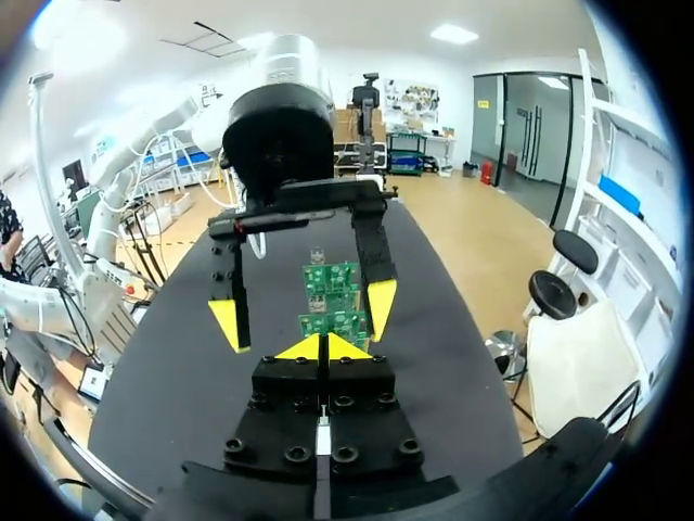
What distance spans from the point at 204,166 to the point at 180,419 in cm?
446.9

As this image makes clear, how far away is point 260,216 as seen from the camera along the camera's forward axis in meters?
0.167

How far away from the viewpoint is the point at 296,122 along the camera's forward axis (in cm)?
10.6

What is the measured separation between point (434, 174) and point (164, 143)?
17.730ft

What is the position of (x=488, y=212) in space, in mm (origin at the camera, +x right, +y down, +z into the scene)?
(2037, -535, 2456)

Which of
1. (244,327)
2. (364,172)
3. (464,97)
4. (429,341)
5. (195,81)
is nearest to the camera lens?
(244,327)

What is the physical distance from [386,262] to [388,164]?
12.484ft

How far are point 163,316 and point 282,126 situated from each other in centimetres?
47.5

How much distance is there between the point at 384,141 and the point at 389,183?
30.51 inches

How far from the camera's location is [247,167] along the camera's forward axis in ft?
0.424

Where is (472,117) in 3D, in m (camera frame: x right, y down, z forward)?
(2.921, -2.832, 3.503)

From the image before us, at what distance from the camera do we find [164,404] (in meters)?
0.222

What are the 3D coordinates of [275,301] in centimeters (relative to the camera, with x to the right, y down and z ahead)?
(-10.8, 9.2, 42.4)

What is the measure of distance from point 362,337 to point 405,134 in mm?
3982

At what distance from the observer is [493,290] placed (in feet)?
4.535

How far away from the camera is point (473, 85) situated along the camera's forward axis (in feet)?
10.182

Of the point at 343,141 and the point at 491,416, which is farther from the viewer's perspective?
the point at 343,141

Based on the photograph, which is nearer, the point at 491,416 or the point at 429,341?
the point at 491,416

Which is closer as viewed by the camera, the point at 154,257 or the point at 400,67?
the point at 154,257

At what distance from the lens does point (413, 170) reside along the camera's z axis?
358.9 centimetres

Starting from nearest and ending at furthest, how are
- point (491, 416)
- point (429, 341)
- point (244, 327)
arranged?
point (244, 327), point (491, 416), point (429, 341)

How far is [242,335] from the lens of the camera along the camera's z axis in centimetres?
14.5

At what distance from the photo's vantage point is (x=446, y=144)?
3.682 metres
